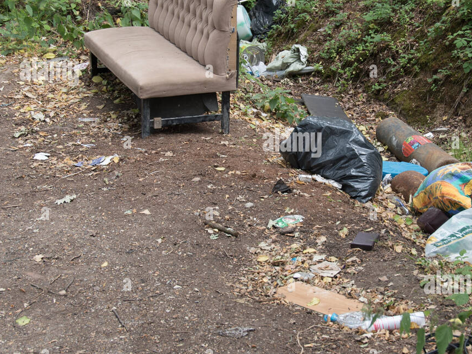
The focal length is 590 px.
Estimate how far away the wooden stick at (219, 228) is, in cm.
434.4
